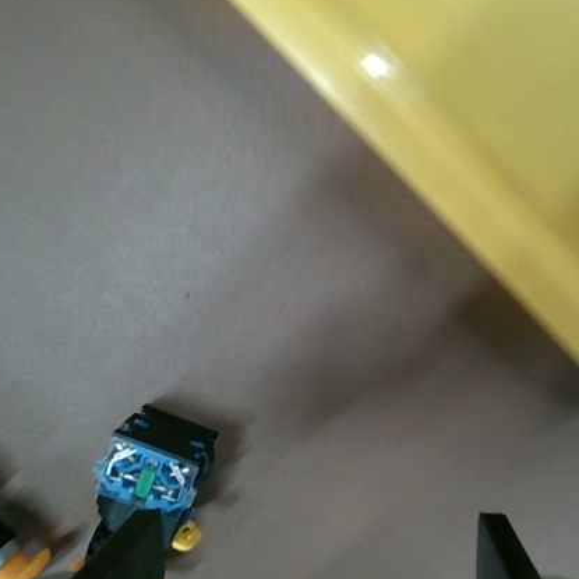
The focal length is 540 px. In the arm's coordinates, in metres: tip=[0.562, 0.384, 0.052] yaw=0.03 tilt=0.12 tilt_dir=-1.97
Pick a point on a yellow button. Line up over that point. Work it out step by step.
Yellow button: pixel (152, 472)
Where the gripper would land: (339, 445)
Error right in the image: about -0.066 m
Error up in the image: about 0.001 m
Image right, in the arm's axes = (cos(yaw), sin(yaw)) = (cos(0.03), sin(0.03)) = (1.000, 0.030)
Image up, in the arm's axes = (-sin(yaw), cos(yaw)) = (-0.030, 1.000)
Move = error right * image right + error up * image up = -0.066 * (1.000, 0.030) + 0.001 * (-0.030, 1.000) = (-0.066, -0.001) m
Target = tip + move = (0.562, 0.384) + (-0.066, -0.001) = (0.496, 0.383) m
Distance to move = sqrt((-0.066)^2 + (-0.001)^2) = 0.066 m
Lined up before moving (within 0.02 m)? 0.066 >= 0.02, so no
